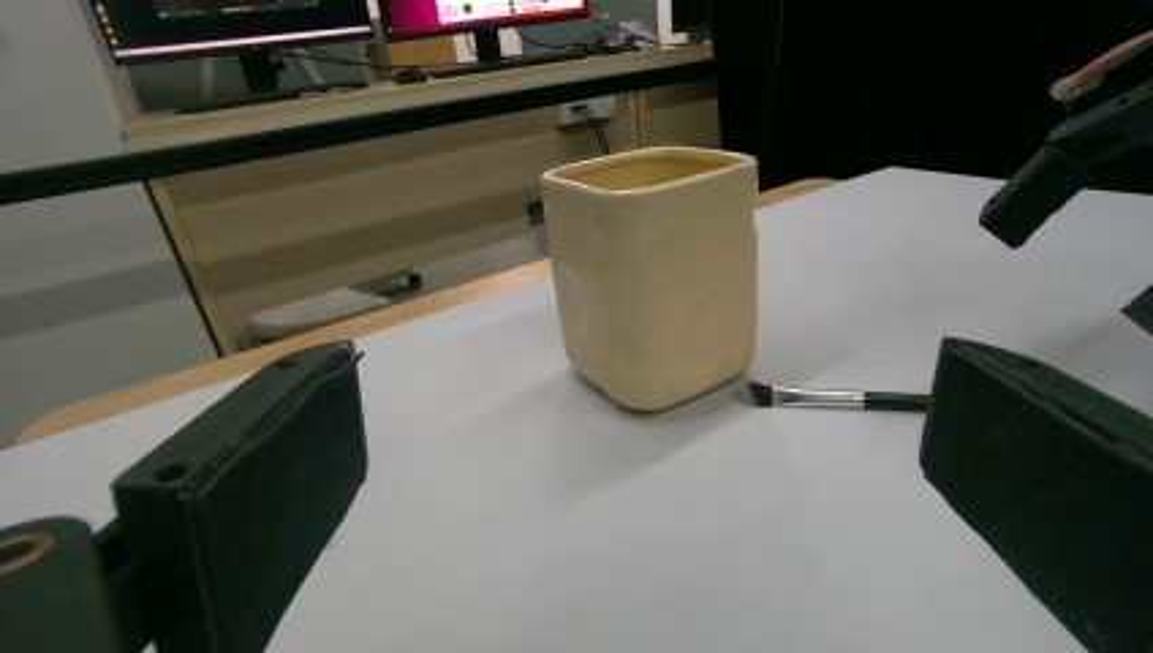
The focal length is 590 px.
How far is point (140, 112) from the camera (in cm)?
158.9
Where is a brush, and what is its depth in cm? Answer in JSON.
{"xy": [762, 395], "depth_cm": 28.1}
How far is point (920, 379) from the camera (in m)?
0.28
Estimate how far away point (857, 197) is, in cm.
56.6
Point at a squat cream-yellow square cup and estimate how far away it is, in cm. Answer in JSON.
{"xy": [645, 208], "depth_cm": 23.5}
